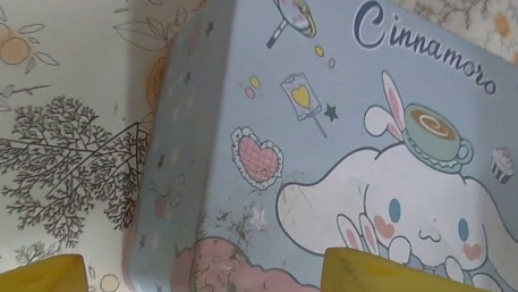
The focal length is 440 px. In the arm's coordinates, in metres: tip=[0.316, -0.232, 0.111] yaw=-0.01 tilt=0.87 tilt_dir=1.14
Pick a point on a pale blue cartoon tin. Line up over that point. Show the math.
Pale blue cartoon tin: pixel (363, 146)
Where the gripper would land: (99, 268)
Offset right in the picture ≈ 0.071 m
Offset up in the picture ≈ 0.039 m
Picture right, in the arm's axes = (cos(yaw), sin(yaw)) = (cos(-0.01), sin(-0.01)) = (1.000, -0.010)
Picture up, in the arm's axes = (-sin(yaw), cos(yaw)) = (0.010, 1.000)
Move = offset right × picture right + offset up × picture up = 0.071 × (1.000, -0.010) + 0.039 × (0.010, 1.000) = (0.071, 0.038) m
Target = tip + move = (0.316, -0.232) + (0.071, 0.038) = (0.387, -0.194) m
Length of the move = √(0.071² + 0.038²) = 0.081 m
Already lined up (within 0.02 m)? 0.081 ≥ 0.02, so no
